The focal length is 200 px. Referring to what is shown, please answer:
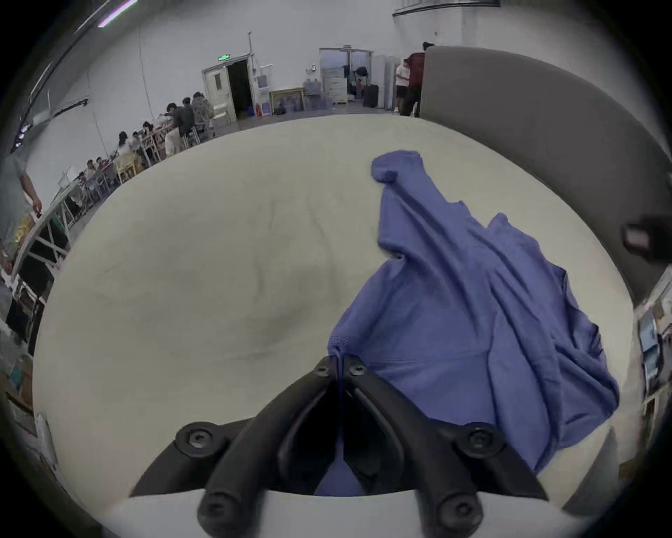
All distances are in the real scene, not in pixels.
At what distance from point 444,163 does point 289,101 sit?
6042 mm

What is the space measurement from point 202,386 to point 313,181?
1.171 ft

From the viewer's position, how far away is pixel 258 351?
163 mm

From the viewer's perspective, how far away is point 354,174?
0.367m

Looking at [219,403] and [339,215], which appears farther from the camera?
[339,215]

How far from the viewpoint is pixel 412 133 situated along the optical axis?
632 millimetres

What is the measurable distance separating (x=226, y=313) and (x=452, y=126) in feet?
4.052

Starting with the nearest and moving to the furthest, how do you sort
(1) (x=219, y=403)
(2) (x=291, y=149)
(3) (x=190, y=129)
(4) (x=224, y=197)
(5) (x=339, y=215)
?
(1) (x=219, y=403)
(5) (x=339, y=215)
(4) (x=224, y=197)
(2) (x=291, y=149)
(3) (x=190, y=129)

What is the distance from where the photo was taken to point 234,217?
0.291m

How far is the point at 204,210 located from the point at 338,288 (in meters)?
0.304

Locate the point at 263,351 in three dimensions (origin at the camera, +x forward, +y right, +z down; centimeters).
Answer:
(16.4, -6.6, 7.4)

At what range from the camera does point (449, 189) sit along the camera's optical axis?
339 millimetres

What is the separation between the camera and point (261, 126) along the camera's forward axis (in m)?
0.811

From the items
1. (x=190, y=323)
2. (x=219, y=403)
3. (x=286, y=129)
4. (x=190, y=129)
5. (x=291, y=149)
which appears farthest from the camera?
(x=190, y=129)

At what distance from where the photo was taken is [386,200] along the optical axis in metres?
0.301

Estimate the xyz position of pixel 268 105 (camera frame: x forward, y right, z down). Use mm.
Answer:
(4319, -1973, -4796)

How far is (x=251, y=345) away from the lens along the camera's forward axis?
0.167 metres

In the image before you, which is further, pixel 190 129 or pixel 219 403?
pixel 190 129

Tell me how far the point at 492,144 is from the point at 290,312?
40.91 inches

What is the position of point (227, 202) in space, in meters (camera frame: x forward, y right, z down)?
(0.325, -0.204, -0.126)

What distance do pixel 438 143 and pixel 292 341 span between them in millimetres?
770

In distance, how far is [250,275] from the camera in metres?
0.217

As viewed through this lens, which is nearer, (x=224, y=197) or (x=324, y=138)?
(x=224, y=197)
